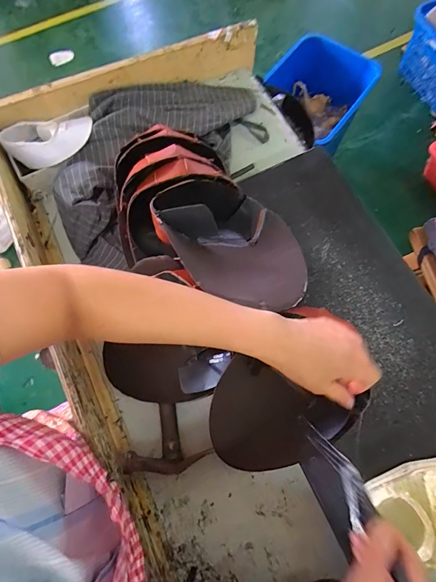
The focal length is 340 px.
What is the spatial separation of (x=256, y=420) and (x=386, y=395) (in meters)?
0.190

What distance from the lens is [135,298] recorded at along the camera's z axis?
0.299m

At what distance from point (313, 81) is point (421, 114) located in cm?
77.4

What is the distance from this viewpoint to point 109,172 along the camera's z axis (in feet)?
1.906

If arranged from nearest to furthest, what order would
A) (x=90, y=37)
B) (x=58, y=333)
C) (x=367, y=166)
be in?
1. (x=58, y=333)
2. (x=367, y=166)
3. (x=90, y=37)

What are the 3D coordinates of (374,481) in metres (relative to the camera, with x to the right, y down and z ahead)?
(0.201, 0.245, 0.439)

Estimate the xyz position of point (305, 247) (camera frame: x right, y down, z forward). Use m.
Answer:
(0.144, -0.072, 0.560)

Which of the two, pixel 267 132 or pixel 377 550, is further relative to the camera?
pixel 267 132

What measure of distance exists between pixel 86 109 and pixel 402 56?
185.6cm

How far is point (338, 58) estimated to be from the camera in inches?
47.28

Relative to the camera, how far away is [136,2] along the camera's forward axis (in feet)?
6.552

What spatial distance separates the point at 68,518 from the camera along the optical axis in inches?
8.62

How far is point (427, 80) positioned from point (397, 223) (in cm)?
77.4

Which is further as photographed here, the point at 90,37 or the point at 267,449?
the point at 90,37

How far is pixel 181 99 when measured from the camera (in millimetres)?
657

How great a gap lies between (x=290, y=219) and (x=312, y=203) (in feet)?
0.159

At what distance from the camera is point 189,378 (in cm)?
48.6

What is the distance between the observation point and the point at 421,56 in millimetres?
1612

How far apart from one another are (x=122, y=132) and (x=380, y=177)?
138.3cm

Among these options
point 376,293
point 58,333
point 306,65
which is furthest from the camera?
point 306,65

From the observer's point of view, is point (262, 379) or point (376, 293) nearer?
point (262, 379)

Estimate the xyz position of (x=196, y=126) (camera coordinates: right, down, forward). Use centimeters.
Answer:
(-3.9, -29.7, 61.8)

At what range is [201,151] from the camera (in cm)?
50.7
